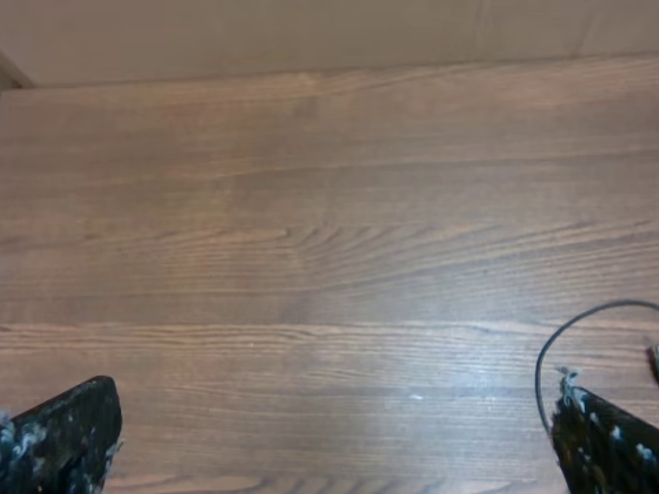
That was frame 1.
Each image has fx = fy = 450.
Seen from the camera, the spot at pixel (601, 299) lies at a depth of 0.50 m.
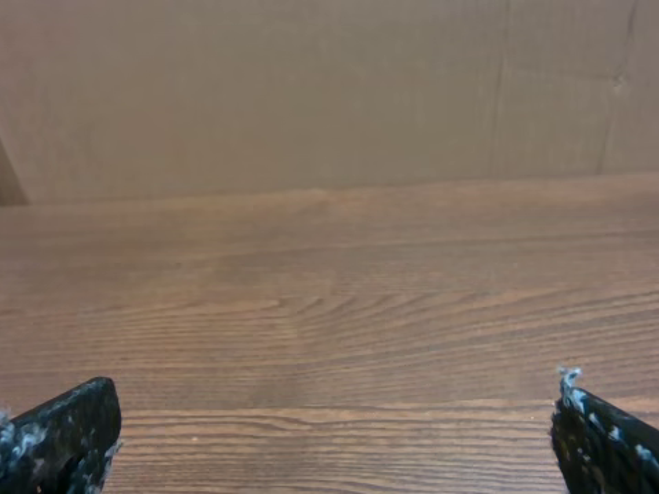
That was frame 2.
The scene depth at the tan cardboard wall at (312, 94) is 0.57 m.
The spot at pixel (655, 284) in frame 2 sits 0.38 m from the camera.
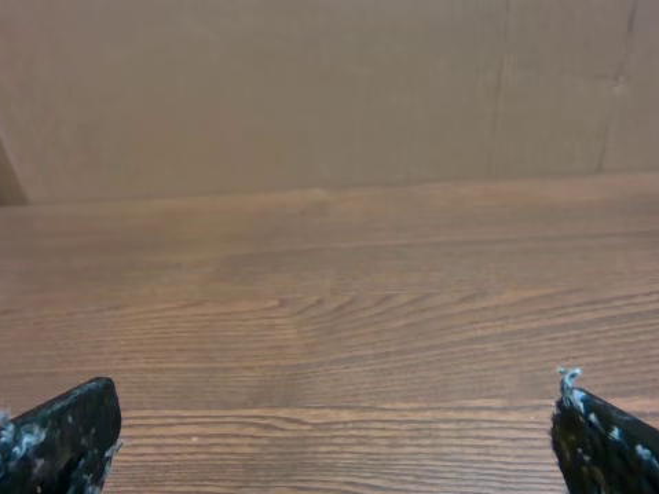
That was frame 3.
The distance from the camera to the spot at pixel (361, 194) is 0.59 m.
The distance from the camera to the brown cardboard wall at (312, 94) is 0.57 m.
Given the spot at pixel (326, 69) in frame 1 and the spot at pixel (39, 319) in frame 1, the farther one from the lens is the spot at pixel (326, 69) in frame 1.
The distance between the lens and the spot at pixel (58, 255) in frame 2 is 0.52 m.
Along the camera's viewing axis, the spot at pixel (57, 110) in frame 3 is 0.60 m out.
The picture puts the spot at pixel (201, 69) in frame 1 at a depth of 0.67 m.
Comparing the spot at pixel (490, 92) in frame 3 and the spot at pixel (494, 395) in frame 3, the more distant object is the spot at pixel (490, 92) in frame 3.
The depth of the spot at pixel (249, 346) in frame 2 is 0.36 m.
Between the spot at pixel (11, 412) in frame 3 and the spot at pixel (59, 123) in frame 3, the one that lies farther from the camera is the spot at pixel (59, 123) in frame 3.
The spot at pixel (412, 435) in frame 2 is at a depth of 0.27 m.
